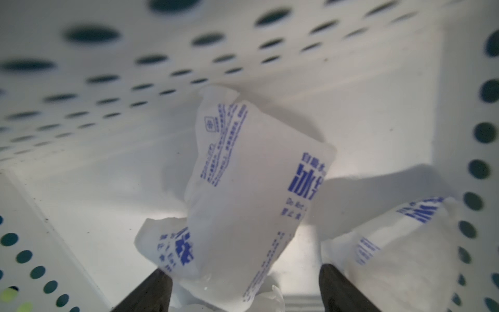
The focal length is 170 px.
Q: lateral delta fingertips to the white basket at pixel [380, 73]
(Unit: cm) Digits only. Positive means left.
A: -6.0
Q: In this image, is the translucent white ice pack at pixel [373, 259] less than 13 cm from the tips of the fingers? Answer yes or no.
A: Yes
